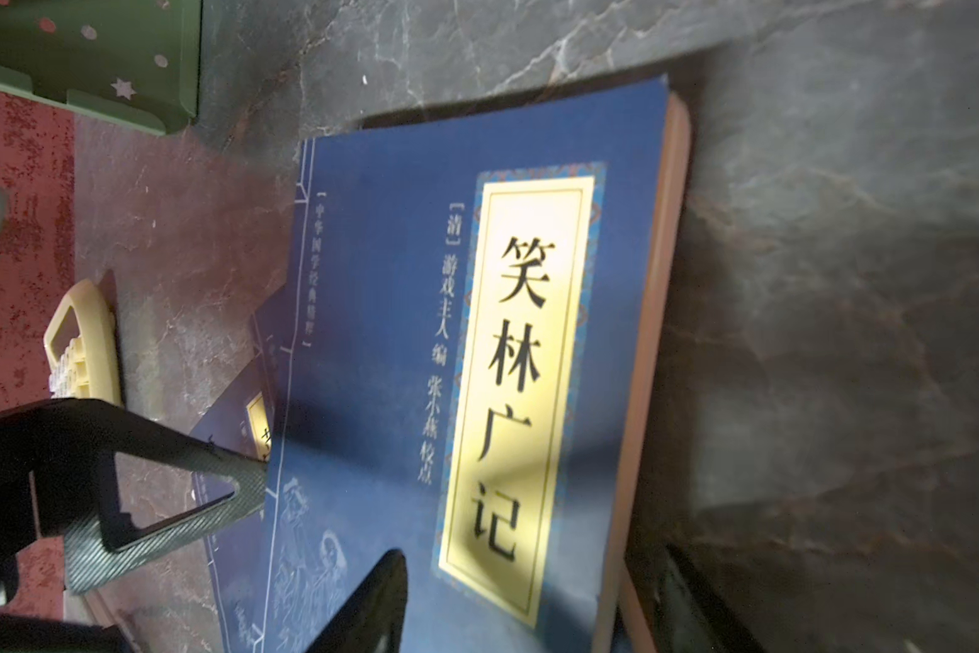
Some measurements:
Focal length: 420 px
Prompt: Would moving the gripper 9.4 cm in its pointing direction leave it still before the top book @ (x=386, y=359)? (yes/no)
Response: no

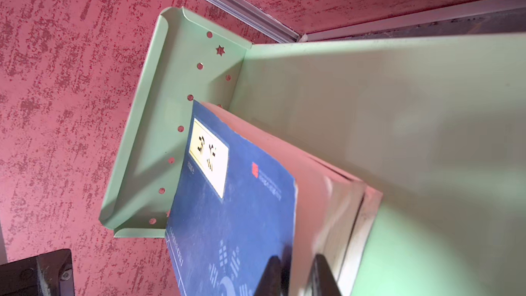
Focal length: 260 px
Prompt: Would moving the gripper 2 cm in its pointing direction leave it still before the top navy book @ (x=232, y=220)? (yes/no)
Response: yes

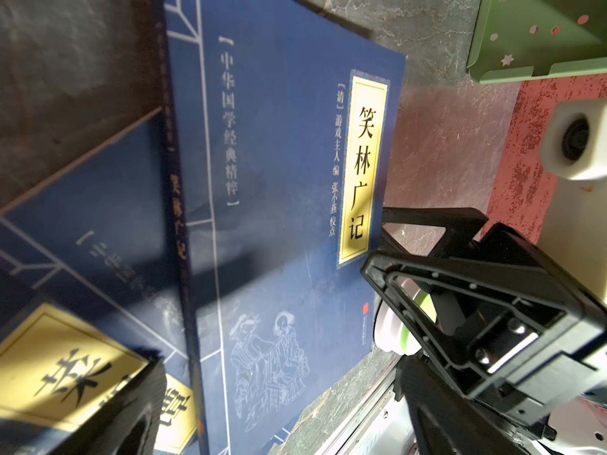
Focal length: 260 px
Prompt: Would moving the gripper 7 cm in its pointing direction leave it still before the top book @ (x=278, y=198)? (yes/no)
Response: no

